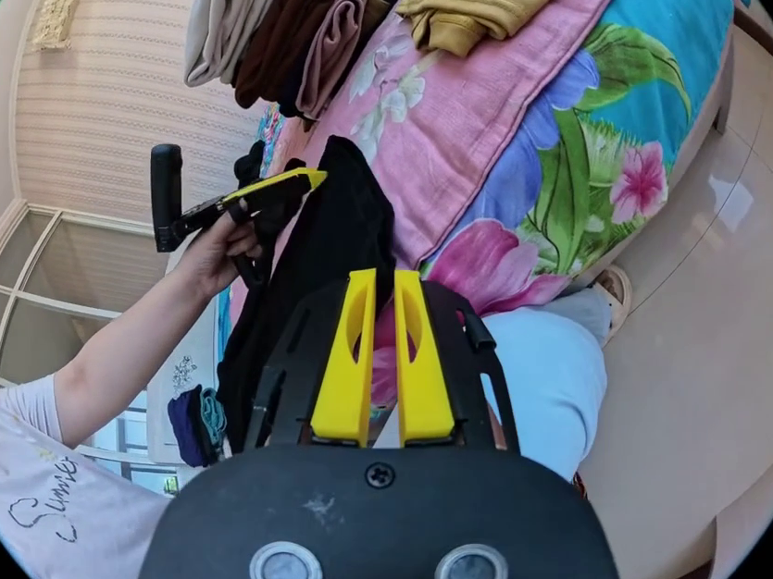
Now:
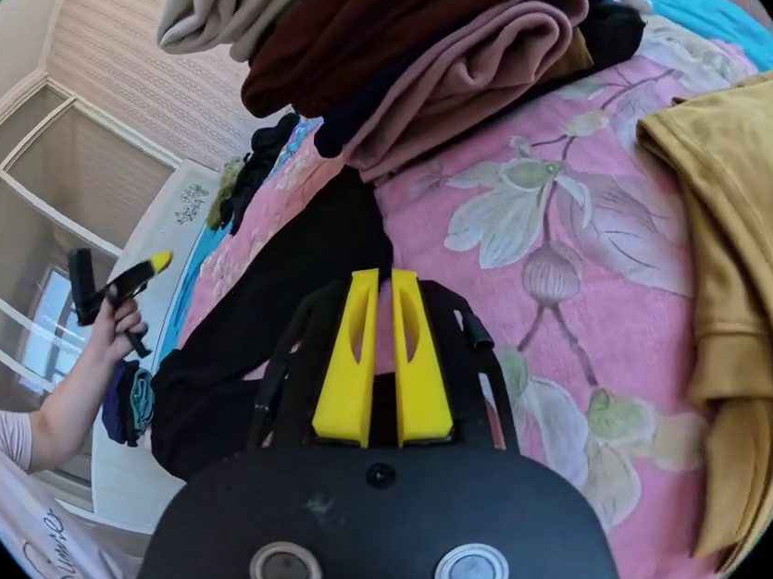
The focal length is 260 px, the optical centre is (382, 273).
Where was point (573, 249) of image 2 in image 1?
[384, 66]
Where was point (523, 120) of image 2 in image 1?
[368, 46]
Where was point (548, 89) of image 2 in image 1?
[376, 27]
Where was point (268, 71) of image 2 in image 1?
[247, 79]
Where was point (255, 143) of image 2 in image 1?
[238, 172]
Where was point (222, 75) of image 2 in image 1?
[186, 141]
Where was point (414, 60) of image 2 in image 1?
[309, 48]
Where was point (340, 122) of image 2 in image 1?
[289, 92]
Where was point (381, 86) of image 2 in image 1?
[301, 66]
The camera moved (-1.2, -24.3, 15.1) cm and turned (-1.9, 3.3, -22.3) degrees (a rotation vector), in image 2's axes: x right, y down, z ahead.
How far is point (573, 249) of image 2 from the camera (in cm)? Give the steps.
Match in image 1: (384, 66)
Lens distortion: too large to triangulate
Depth by eye ~ 11.7 cm
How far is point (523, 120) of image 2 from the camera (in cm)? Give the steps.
Match in image 1: (368, 46)
Lens distortion: too large to triangulate
Depth by eye ~ 17.4 cm
